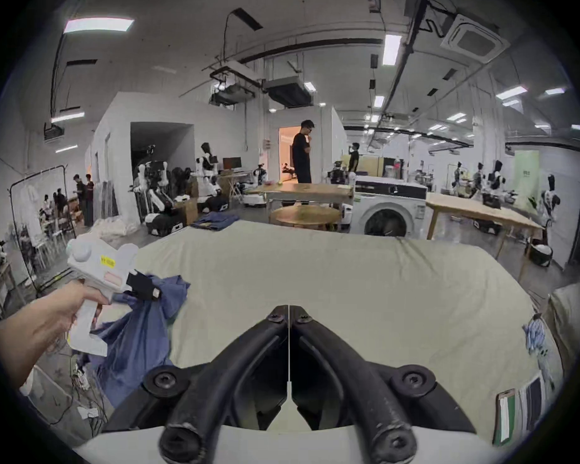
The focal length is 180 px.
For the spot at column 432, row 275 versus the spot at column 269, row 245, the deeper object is the spot at column 269, row 245.
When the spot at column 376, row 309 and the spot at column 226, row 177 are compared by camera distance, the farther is the spot at column 226, row 177.
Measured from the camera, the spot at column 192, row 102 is 3.61 meters away.
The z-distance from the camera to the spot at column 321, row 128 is 5.41 meters.
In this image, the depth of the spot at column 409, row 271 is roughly 0.60 meters.
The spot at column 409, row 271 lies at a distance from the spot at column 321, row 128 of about 6.10 meters.
